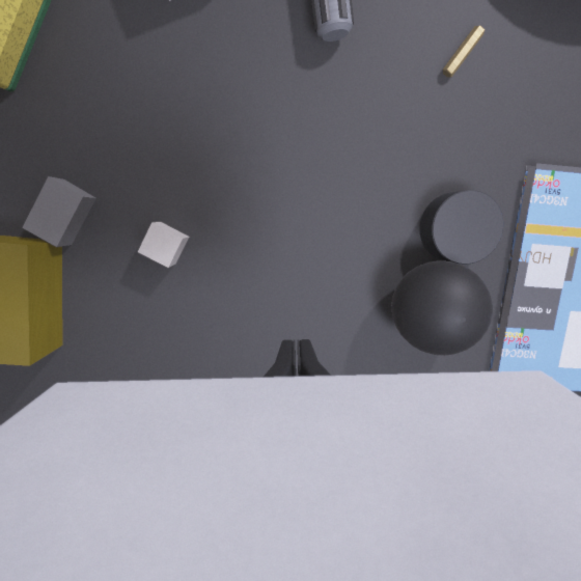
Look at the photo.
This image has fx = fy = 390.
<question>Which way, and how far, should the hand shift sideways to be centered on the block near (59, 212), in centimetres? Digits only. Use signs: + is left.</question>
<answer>+15.7</answer>
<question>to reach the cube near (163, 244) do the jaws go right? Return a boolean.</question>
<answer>false</answer>
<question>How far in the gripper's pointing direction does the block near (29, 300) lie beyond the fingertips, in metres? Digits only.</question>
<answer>0.092</answer>
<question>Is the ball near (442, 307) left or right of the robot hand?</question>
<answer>right</answer>
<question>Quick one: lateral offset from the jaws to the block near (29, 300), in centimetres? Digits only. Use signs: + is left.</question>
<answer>+17.0</answer>
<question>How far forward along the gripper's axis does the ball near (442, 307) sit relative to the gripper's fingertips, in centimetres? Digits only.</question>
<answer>8.7</answer>
